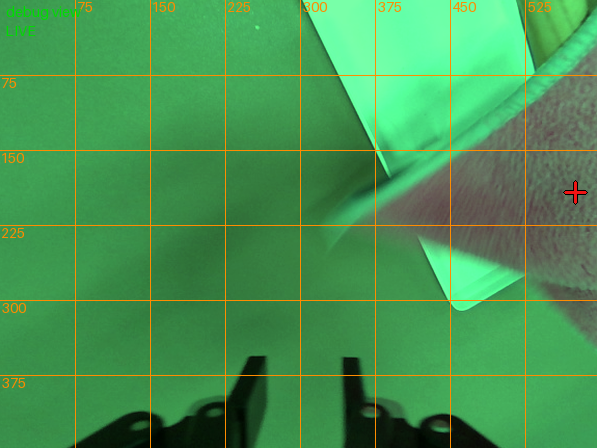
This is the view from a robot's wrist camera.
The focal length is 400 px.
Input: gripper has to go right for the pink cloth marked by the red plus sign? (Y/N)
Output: Y
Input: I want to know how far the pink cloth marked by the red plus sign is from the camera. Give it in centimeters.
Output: 12.5
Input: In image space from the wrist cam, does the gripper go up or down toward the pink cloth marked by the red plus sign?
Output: up
